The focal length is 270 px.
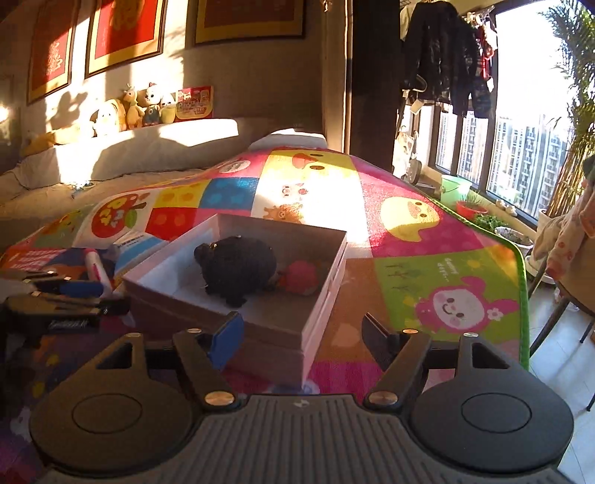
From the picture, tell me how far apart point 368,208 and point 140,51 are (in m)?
1.86

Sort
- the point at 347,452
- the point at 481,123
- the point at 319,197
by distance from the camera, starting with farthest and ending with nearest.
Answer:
the point at 481,123
the point at 319,197
the point at 347,452

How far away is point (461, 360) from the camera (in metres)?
0.07

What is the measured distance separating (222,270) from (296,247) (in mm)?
106

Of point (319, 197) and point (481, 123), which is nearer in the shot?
point (319, 197)

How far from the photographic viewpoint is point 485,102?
1397 millimetres

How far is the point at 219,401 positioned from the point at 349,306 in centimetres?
27.9

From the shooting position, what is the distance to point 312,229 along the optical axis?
0.35 metres

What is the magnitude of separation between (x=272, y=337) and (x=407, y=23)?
1.94 metres

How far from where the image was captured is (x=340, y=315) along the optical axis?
0.31m

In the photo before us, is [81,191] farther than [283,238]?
Yes

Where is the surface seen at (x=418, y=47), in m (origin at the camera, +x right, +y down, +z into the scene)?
(0.730, -1.263, 1.260)

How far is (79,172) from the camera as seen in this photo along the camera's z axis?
1.37 metres

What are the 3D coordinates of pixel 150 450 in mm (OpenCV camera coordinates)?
(-28, 37, 36)

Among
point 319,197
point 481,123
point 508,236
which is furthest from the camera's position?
point 481,123

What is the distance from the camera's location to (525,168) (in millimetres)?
1823

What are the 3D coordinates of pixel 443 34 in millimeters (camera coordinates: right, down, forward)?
(931, -1412, 1215)

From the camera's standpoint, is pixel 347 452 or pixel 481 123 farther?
pixel 481 123

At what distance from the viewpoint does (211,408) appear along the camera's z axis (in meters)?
0.05

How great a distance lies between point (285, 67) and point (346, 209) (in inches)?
51.67

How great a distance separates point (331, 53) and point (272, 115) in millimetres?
596

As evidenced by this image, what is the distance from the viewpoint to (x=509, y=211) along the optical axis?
1941 mm

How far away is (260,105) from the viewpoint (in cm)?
143.6
